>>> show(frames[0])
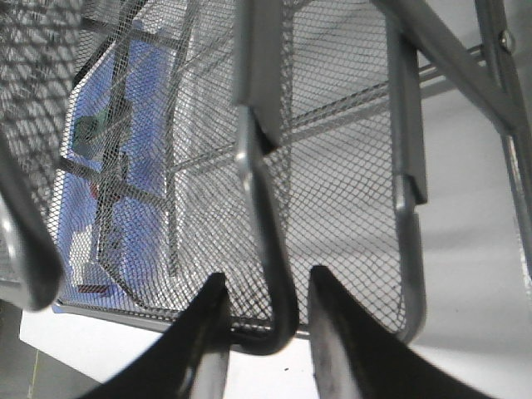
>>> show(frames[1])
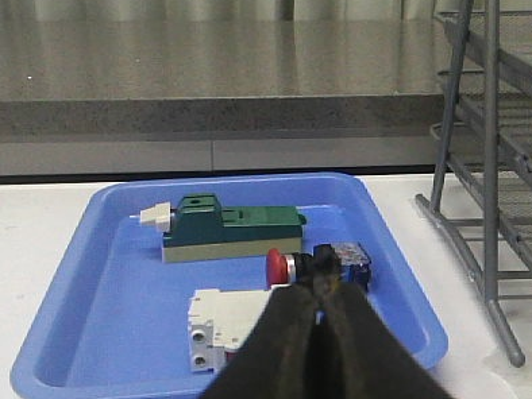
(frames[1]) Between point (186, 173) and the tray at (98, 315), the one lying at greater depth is point (186, 173).
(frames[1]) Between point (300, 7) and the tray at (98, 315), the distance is 0.884 metres.
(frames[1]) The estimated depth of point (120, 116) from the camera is 0.730 metres.
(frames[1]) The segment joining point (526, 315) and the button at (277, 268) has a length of 0.190 metres.
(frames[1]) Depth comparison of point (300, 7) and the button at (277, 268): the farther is point (300, 7).
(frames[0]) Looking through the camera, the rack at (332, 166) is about 0.236 metres away.
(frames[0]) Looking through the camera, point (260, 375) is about 0.258 metres away.
